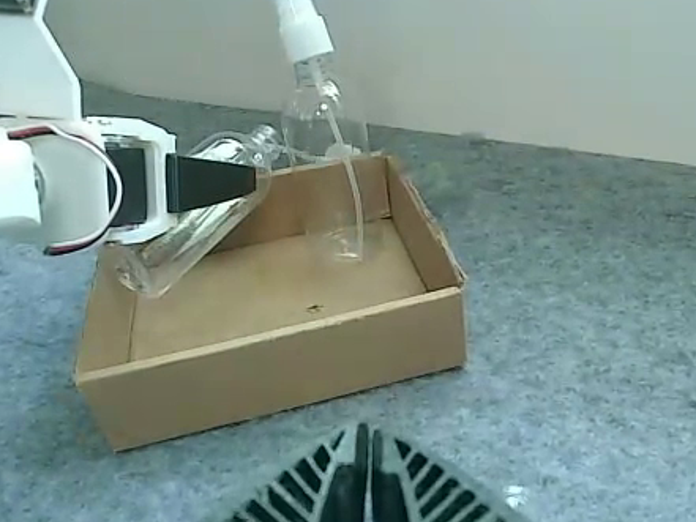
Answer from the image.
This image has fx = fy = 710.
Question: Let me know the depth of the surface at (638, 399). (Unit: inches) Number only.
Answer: 10.7

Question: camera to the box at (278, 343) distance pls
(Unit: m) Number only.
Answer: 0.276

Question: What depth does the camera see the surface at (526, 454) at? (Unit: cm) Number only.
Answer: 25.8

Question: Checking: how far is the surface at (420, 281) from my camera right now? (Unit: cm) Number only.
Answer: 35.9

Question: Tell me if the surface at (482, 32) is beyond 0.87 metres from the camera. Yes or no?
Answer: no

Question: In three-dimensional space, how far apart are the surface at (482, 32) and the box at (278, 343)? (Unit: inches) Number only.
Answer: 11.3

